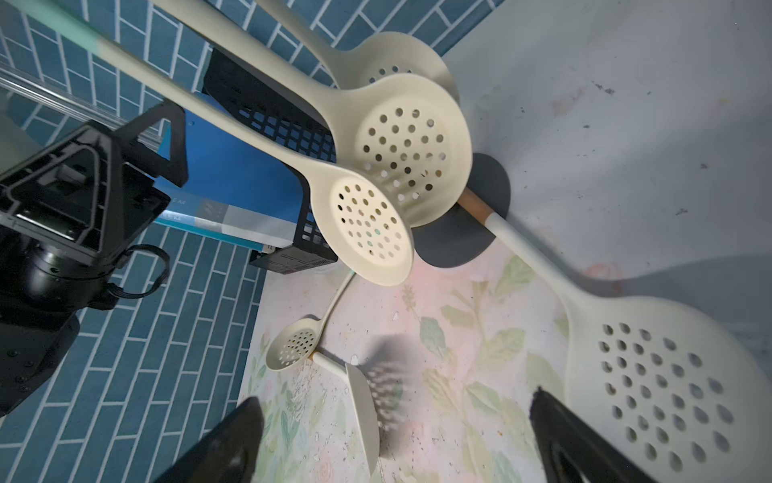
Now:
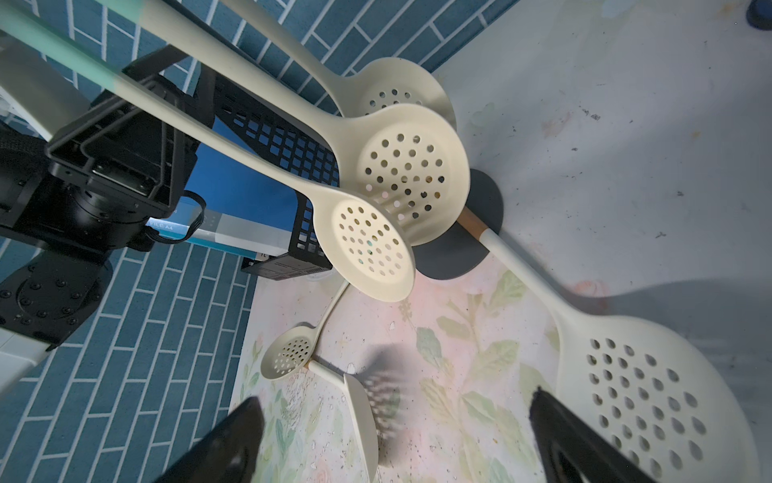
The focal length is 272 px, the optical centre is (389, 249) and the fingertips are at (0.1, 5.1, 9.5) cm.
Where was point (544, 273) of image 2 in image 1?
[553, 257]
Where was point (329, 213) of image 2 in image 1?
[327, 192]
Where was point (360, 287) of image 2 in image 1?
[360, 271]
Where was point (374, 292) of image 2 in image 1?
[373, 276]
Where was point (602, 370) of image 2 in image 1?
[616, 358]
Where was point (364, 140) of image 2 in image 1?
[361, 115]
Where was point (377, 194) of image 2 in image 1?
[376, 173]
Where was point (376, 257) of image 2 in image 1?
[375, 239]
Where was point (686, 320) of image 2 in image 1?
[709, 302]
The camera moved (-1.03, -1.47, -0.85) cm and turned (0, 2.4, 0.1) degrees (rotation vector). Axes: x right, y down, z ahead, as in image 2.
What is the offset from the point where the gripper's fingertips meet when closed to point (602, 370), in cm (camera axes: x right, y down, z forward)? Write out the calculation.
In image 1: (616, 358)
Lens distortion: small, but non-square pixels can throw off triangulation
Depth ≈ 20.0 cm
Right of the camera ≈ 15.8 cm
Down from the camera ≈ 8.3 cm
From the fingertips = (right, down, depth) - fingertips = (15.8, 8.3, 20.0) - (0.1, 5.1, 9.5) = (15.7, 3.2, 10.5) cm
Is that point where the fingertips would close? no
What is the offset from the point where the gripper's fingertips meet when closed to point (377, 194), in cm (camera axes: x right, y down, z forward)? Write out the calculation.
In image 1: (376, 173)
Lens distortion: small
Without the rotation = (376, 173) rotated by (0, -2.4, -0.1) degrees = (364, 173)
Shift in y = 173 - 194 = -21 px
Pixels from centre = 173 - 249 = -76 px
Depth = (focal length · move down - pixels from centre · move ahead) / shift = (272 · (-1.47) - (-76) · (-0.85)) / (-21) = (-399.84 - 64.6) / (-21) = -464.44 / (-21) = 22.1 cm
Right of the camera ≈ -1.0 cm
Down from the camera ≈ -4.2 cm
From the fingertips = (right, down, depth) - fingertips = (-1.0, -4.2, 22.1) - (0.1, 5.1, 9.5) = (-1.1, -9.3, 12.6) cm
Is that point where the fingertips would close? no
